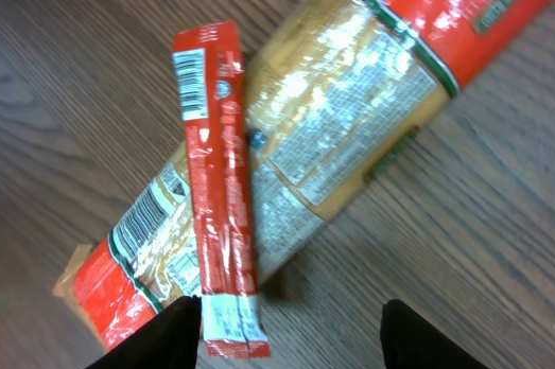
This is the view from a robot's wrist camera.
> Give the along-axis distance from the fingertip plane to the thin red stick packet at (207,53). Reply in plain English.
The remaining forward travel before the fingers are even with the thin red stick packet at (207,53) is 0.091 metres.
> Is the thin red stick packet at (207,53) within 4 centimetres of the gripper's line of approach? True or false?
False.
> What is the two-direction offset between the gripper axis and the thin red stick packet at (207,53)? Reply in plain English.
To line the gripper up with the thin red stick packet at (207,53) in its own frame, it should move 0.038 metres left and 0.063 metres up.
